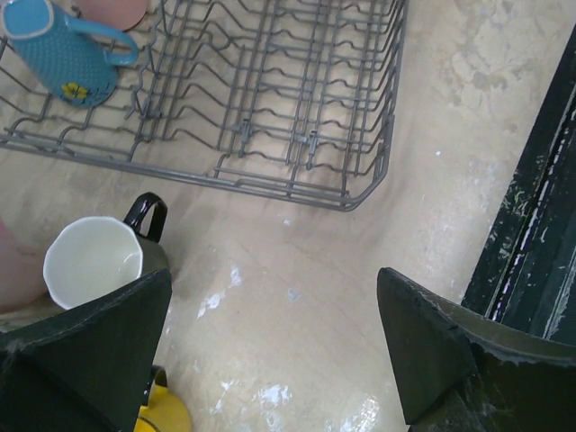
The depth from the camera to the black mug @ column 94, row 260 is 35.3 cm.
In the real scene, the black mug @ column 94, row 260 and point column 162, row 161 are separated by 14.3 cm, point to point.
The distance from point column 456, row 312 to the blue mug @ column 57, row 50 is 43.2 cm.
